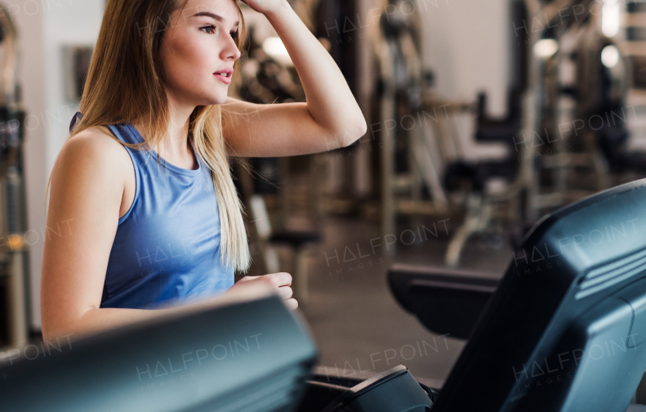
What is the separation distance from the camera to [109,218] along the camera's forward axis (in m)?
1.21

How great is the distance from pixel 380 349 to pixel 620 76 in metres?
4.68

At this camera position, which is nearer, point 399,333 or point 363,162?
point 399,333

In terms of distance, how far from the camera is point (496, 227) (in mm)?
6955

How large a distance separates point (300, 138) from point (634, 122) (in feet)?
35.9

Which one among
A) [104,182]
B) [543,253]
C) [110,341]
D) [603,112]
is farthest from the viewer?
[603,112]

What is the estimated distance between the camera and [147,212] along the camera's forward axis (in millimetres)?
1279

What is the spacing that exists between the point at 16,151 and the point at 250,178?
151cm

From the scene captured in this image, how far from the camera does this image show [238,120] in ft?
5.28

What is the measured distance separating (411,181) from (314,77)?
5.99 meters

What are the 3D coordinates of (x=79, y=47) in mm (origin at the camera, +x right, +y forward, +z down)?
(-1193, 4435, -779)

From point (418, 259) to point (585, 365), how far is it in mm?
5097

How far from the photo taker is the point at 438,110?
7201mm

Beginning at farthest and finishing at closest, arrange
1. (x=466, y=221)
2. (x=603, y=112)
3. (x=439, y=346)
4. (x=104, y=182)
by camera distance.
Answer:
1. (x=603, y=112)
2. (x=466, y=221)
3. (x=439, y=346)
4. (x=104, y=182)

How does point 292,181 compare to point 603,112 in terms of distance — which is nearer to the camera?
point 603,112

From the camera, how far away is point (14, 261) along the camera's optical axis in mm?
3983

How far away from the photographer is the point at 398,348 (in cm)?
414

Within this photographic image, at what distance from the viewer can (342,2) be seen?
7516mm

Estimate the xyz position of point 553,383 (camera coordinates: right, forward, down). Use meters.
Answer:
(0.25, 0.99, 0.19)

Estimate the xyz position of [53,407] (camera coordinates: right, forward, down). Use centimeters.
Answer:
(-13, 45, 10)

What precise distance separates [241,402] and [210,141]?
0.96 m

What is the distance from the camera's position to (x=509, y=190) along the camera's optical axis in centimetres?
665

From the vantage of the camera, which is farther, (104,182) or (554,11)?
(554,11)
